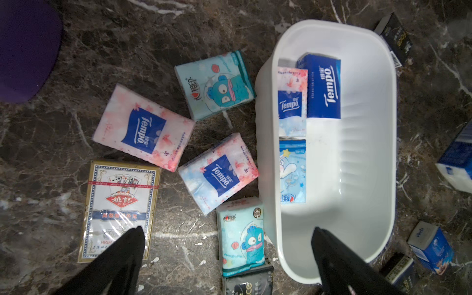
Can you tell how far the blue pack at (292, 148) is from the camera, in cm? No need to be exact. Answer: The blue pack at (292, 148) sits about 19 cm away.
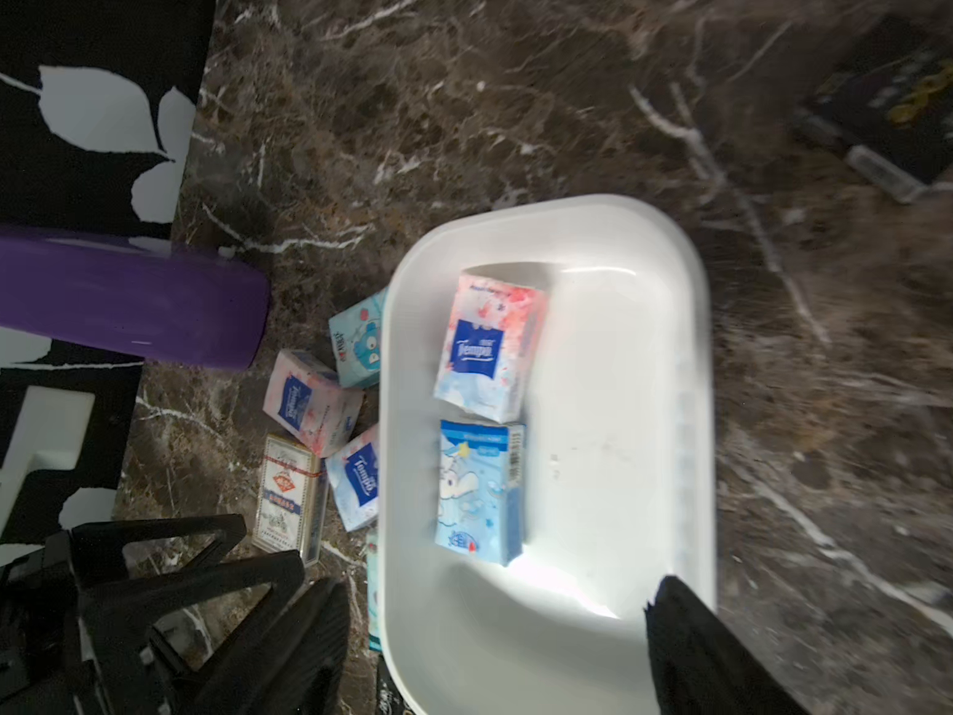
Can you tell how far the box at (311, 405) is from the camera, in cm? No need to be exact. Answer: The box at (311, 405) sits about 31 cm away.
